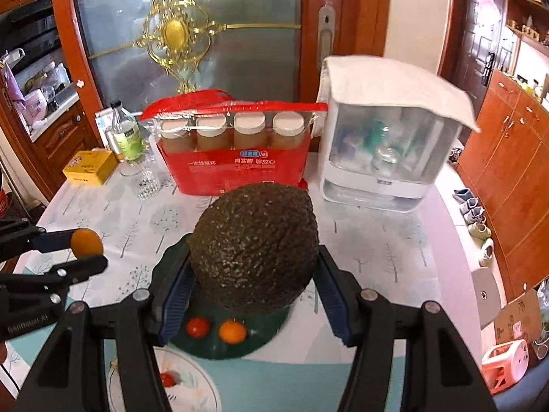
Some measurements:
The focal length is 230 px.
<question>If one person said the dark avocado is left of the bottle at (125, 129) and another said the bottle at (125, 129) is left of the dark avocado, which claim would be right, the first claim or the second claim?</question>
<answer>the second claim</answer>
<question>Scanning the photo from top to bottom, do you reach the bottle at (125, 129) after the red tomato at (197, 326)?</question>
<answer>no</answer>
<question>As a shutter curtain closes across the frame starting from the right, which is hidden last, the bottle at (125, 129) or the dark avocado?</question>
<answer>the bottle</answer>
<question>In a camera frame with z pointing forward, is the z-offset from the bottle at (125, 129) to the dark avocado negative or positive?</question>
<answer>negative</answer>
